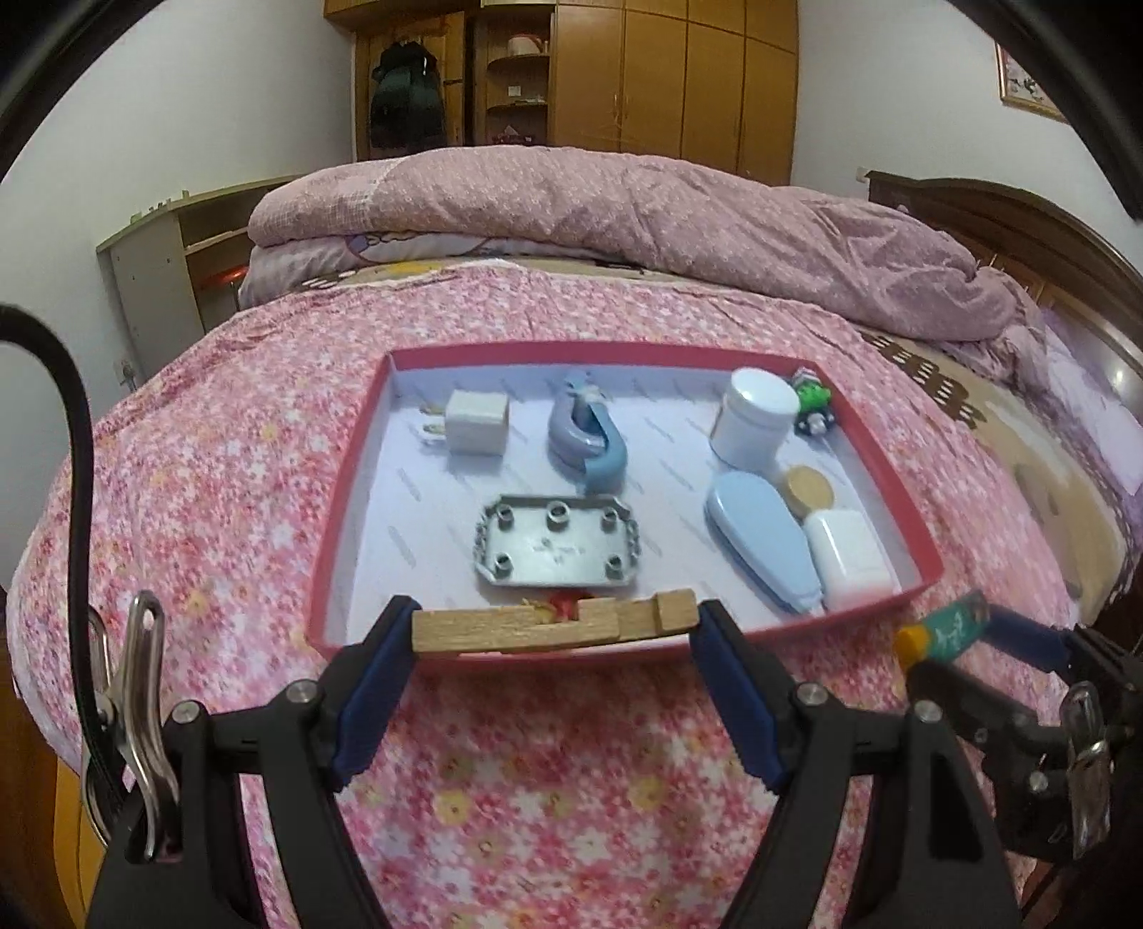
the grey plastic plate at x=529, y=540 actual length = 0.069 m
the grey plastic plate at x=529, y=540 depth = 0.187 m
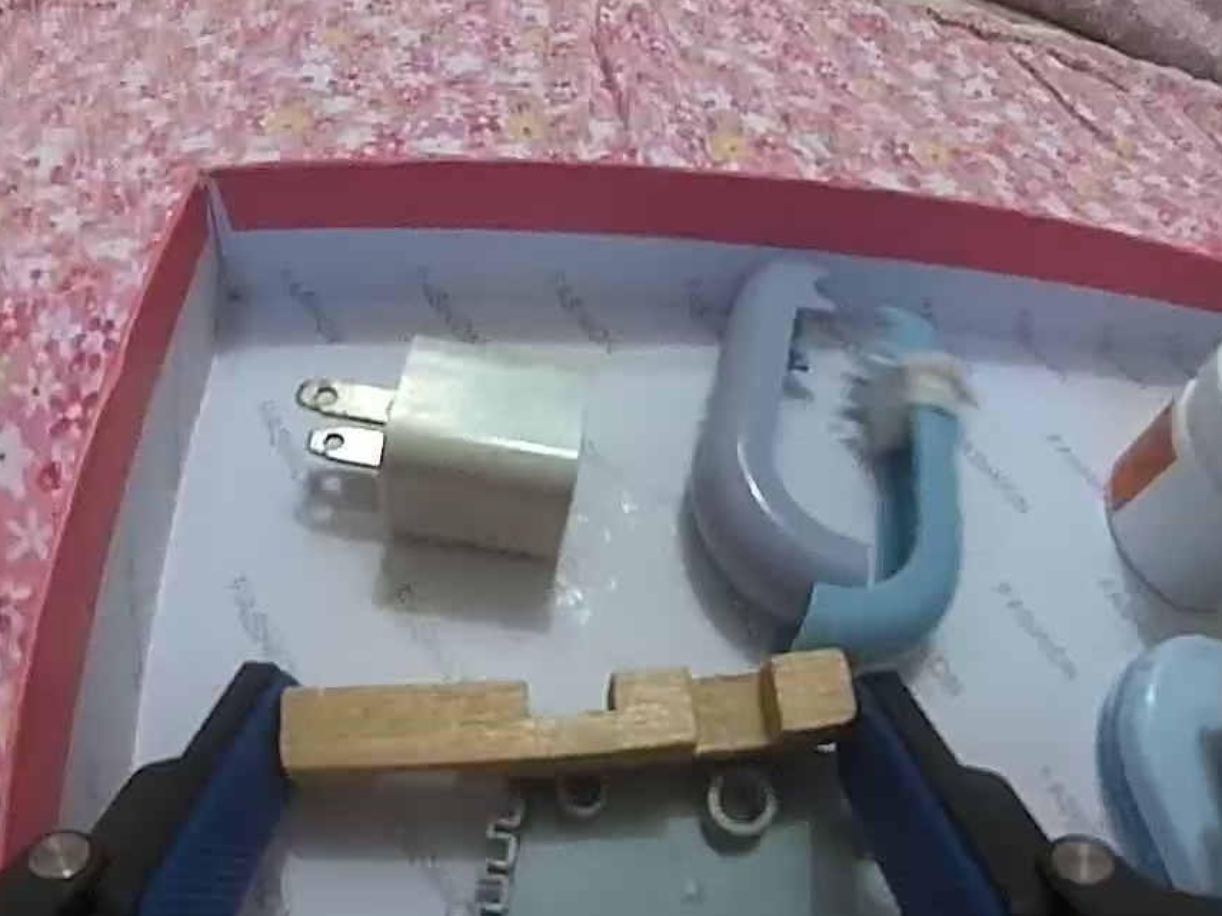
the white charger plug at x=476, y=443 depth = 0.123 m
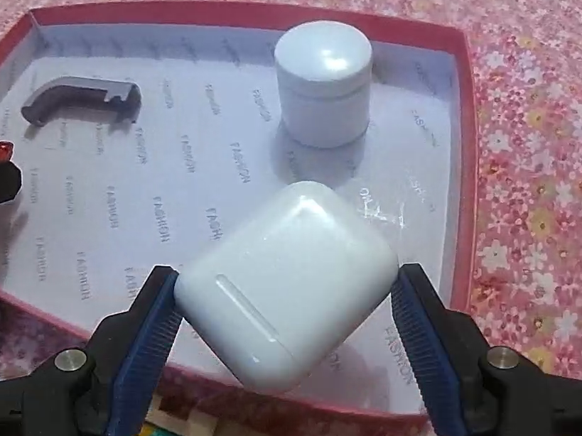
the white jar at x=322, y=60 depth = 0.171 m
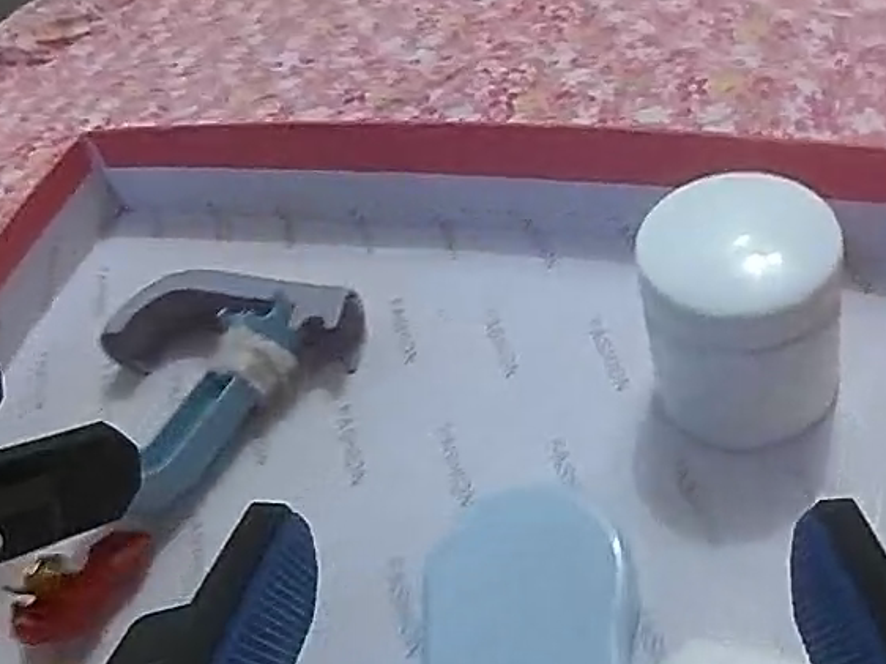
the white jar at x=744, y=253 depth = 0.181 m
